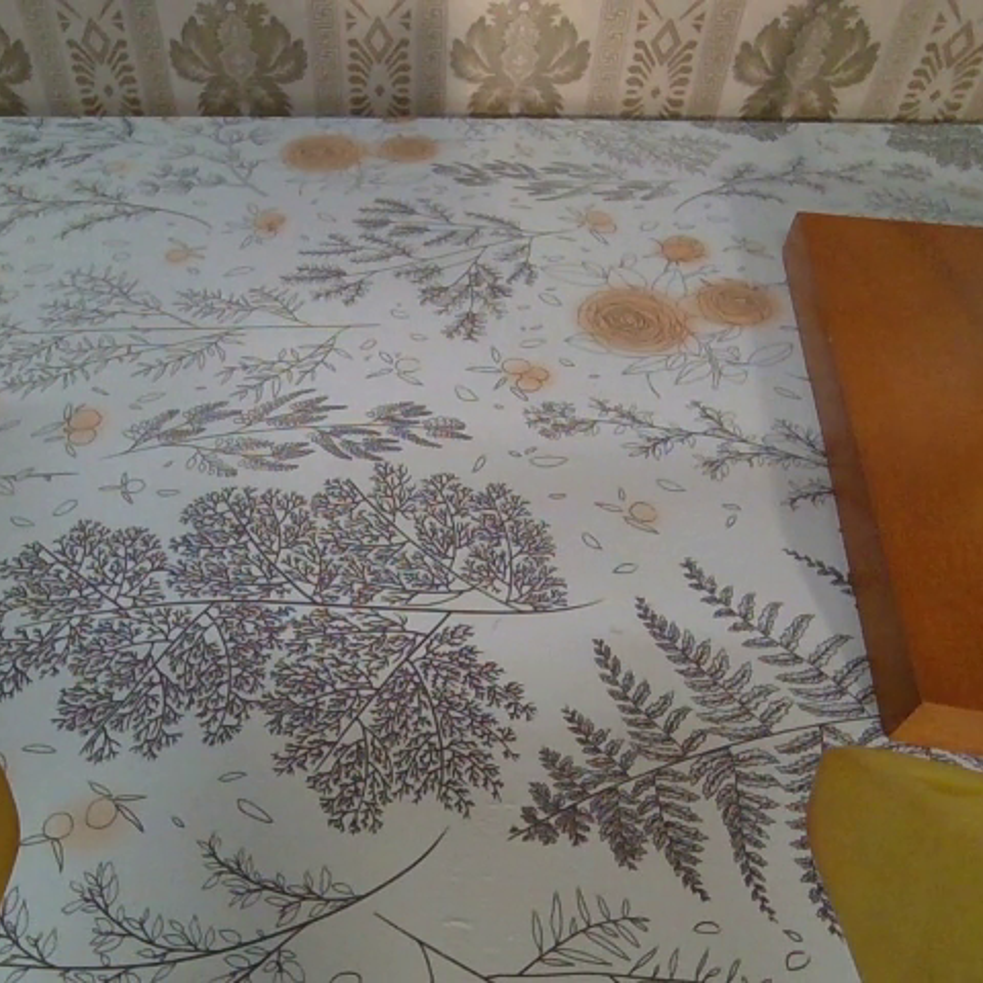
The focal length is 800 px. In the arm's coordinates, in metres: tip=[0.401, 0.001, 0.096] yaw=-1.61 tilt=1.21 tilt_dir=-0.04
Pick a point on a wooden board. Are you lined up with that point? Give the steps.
Wooden board: at (941, 472)
Spot straight below the gripper: (415, 976)
Offset right in the image ≈ 0.147 m
Offset up in the image ≈ 0.114 m
Image right, in the arm's axes = (cos(yaw), sin(yaw)) = (cos(-1.61), sin(-1.61)) = (-0.039, -0.999)
Image up, in the arm's axes = (-sin(yaw), cos(yaw)) = (0.999, -0.039)
Move = offset right · image right + offset up · image up = 0.147 · (-0.039, -0.999) + 0.114 · (0.999, -0.039) = (0.108, -0.151) m
Goal = tip + move = (0.401, 0.001) + (0.108, -0.151) = (0.509, -0.150) m
Distance to move = √(0.108² + (-0.151)²) = 0.186 m
Lined up (within 0.02 m)? 0.186 ≥ 0.02, so no
